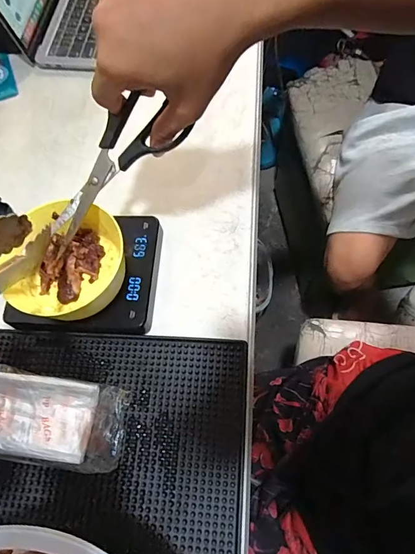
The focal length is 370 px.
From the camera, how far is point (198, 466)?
309 millimetres

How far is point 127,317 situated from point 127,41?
0.219 metres

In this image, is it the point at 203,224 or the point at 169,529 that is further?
the point at 203,224

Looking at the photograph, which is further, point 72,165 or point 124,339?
point 72,165

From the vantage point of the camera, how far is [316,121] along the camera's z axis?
85.9cm

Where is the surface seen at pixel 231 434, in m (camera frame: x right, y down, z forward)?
(0.021, 0.143, 0.320)

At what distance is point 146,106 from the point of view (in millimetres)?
311

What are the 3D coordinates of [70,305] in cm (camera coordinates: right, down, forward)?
(-13.4, 3.1, 36.4)

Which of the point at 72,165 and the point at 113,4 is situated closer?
the point at 113,4

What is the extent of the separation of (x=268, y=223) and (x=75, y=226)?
0.995 meters

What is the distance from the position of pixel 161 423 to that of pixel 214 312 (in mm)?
118

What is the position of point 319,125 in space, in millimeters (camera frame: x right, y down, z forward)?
(247, -323, 855)

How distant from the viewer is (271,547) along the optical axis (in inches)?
17.83

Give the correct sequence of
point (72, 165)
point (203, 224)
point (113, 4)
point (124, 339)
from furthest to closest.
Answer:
point (72, 165), point (203, 224), point (124, 339), point (113, 4)

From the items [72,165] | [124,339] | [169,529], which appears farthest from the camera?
[72,165]

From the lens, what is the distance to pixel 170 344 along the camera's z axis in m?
0.361

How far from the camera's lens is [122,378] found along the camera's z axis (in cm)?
35.0

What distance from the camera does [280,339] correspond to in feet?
3.669

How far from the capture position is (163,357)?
1.168ft

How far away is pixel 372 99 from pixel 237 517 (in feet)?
2.769

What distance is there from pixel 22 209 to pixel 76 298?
16.8 cm

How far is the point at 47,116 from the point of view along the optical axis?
52.0cm

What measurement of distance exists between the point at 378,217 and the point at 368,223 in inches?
0.77
